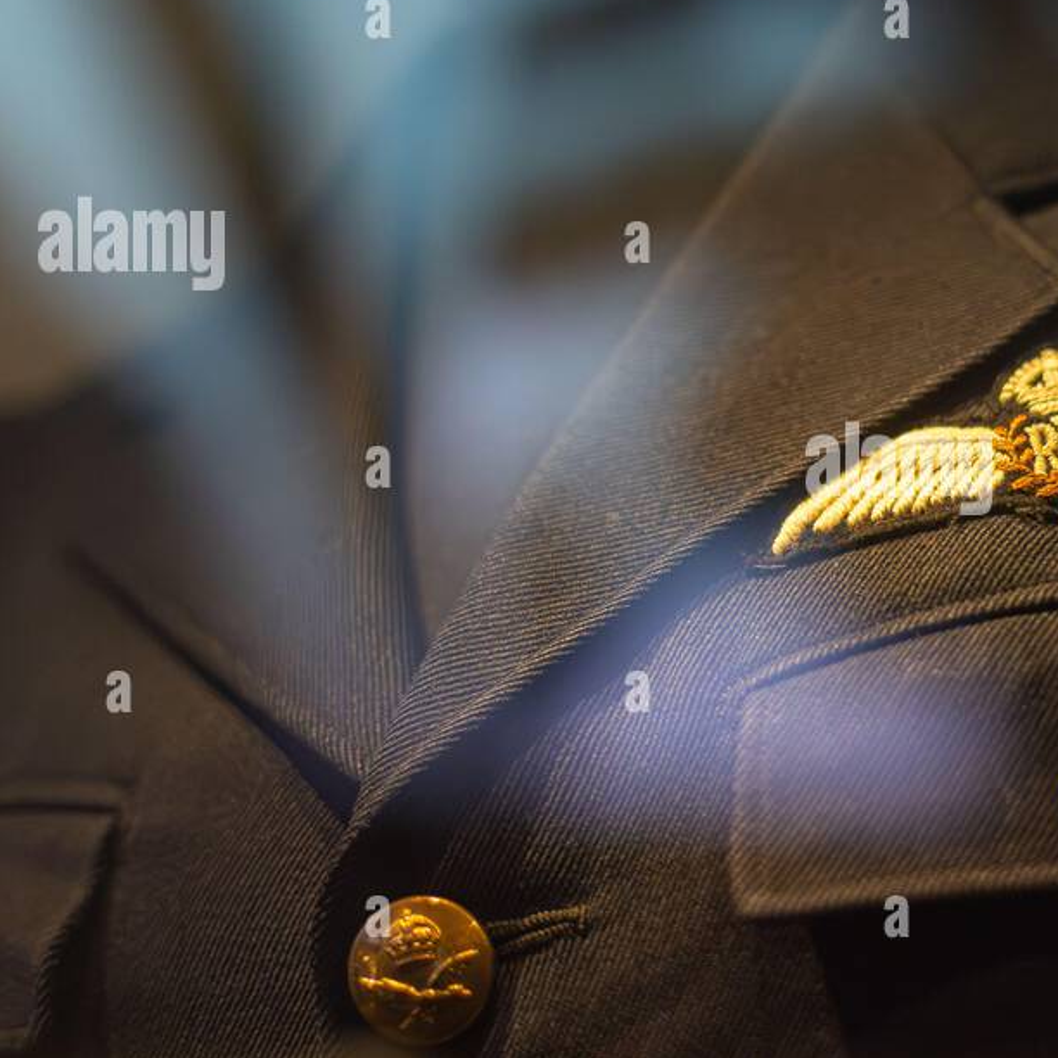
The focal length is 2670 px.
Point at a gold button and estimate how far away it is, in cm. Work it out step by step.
Location: (420, 970)
Edge pixels: (391, 1039), (450, 899)
Size in the image = √((450 - 391)² + (1039 - 899)²) = 152 px
Actual size ≈ 2.4 cm
Depth = focal length × actual size / size in the image = 2670 × 2.4 / 152 = 42.2 cm
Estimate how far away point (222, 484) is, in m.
0.493
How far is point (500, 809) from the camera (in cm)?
42.9
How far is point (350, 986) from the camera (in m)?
0.431
